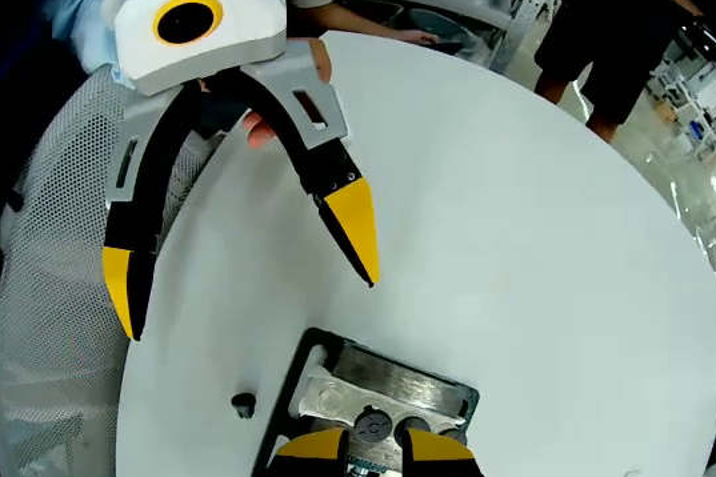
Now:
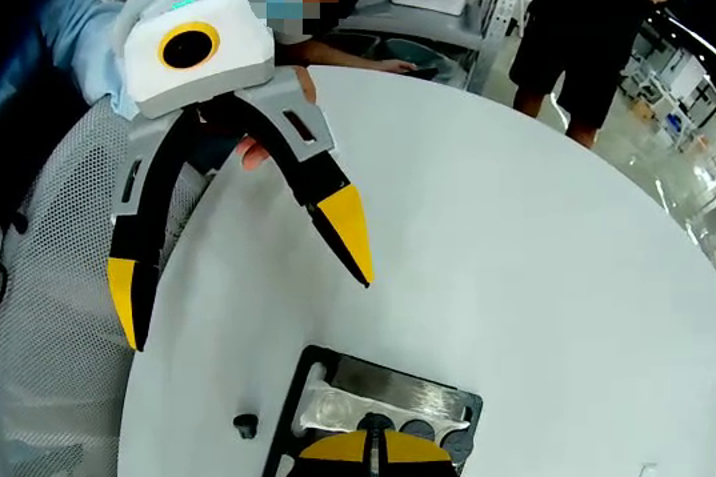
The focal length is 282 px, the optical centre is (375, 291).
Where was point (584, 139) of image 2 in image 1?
[604, 132]
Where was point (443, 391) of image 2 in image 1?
[442, 387]
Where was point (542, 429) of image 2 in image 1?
[533, 427]
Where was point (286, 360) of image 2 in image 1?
[286, 341]
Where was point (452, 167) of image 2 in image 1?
[468, 151]
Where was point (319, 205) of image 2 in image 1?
[326, 199]
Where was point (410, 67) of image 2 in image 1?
[432, 39]
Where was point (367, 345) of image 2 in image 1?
[368, 332]
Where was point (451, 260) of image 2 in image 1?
[460, 250]
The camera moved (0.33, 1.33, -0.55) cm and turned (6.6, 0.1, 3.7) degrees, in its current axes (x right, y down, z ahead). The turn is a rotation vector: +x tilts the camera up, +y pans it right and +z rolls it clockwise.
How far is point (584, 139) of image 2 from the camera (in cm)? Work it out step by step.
In image 1: (604, 132)
Lens distortion: too large to triangulate
Depth ≈ 74.7 cm
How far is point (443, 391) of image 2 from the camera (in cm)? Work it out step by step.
In image 1: (442, 387)
Lens distortion: small
With the camera's turn undone = (442, 387) rotated by (-6.6, -0.1, -3.7) degrees = (452, 420)
Disparity in y = 420 − 391 = 29 px
Pixels from centre = 420 − 291 = 129 px
Depth = (focal length × move down − pixels from centre × move ahead) / disparity = (282 × 1.33 − 129 × (-0.55)) / 29 = (375.06 − (-70.95)) / 29 = 446.01 / 29 = 15.4 cm
